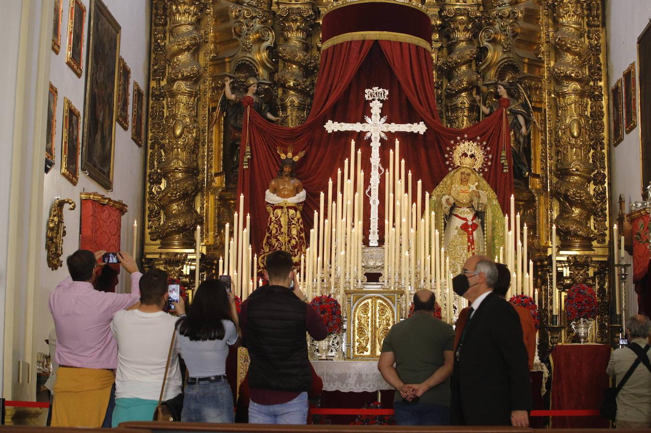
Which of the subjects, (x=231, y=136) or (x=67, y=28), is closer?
(x=67, y=28)

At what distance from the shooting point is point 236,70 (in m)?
14.7

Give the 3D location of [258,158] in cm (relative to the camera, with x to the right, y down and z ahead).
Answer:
(-95, -83, 1318)

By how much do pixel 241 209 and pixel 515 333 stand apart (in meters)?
4.58

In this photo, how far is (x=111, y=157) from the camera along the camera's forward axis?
489 inches

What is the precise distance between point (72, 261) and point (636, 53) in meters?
9.32

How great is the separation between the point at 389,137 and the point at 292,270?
7763 millimetres

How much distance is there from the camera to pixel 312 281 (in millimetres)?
9445

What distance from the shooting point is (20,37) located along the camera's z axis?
7070 millimetres

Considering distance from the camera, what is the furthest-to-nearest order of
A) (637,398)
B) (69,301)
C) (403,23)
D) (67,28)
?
(403,23)
(67,28)
(637,398)
(69,301)

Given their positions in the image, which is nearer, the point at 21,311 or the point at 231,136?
the point at 21,311

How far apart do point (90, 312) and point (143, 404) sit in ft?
2.50

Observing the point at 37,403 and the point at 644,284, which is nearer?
the point at 37,403

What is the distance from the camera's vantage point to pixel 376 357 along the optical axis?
867 centimetres

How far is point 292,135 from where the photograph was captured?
13.2 metres

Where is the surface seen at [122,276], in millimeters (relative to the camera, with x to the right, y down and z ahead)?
(-2904, 866, 13281)

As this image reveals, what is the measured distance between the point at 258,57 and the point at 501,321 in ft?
32.5

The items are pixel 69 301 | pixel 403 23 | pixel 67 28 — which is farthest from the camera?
pixel 403 23

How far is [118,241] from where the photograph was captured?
11859mm

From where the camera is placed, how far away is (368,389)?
8.05 meters

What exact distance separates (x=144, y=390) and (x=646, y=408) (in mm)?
4070

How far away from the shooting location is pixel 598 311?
44.5 ft

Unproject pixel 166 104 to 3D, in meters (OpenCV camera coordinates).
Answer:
(-2.48, -1.74, 14.40)
